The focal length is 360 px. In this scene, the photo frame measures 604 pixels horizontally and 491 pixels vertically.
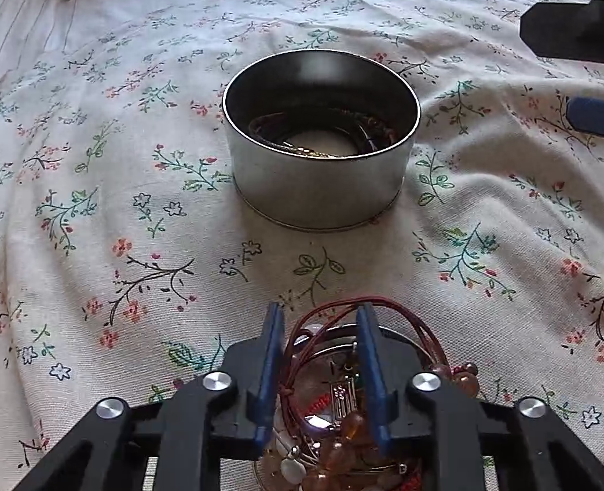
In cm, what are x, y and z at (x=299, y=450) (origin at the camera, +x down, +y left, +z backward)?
(6.8, 0.2, -10.5)

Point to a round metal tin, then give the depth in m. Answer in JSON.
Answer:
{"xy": [322, 147], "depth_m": 0.204}

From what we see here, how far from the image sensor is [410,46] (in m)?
0.229

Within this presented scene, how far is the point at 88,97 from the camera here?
9.94 inches

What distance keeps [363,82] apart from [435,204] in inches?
3.30

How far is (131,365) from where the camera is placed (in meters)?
0.130

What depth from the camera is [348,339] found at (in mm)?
130

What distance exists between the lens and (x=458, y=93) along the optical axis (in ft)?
0.641

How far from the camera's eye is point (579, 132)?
18.4cm

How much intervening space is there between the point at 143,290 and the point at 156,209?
4.8 centimetres

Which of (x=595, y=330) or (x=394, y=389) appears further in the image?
(x=595, y=330)

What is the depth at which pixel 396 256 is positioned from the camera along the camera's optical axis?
16.6cm

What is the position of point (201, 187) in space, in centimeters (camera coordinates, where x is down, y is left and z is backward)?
(-3.1, 5.4, -18.6)

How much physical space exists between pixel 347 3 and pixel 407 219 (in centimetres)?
27.8

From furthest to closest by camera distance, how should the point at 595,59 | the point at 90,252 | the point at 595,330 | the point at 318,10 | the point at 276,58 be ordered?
the point at 318,10 → the point at 276,58 → the point at 90,252 → the point at 595,330 → the point at 595,59

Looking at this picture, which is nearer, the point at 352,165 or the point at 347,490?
the point at 347,490

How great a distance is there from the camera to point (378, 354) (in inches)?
3.65

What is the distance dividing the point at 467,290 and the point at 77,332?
7.06 inches
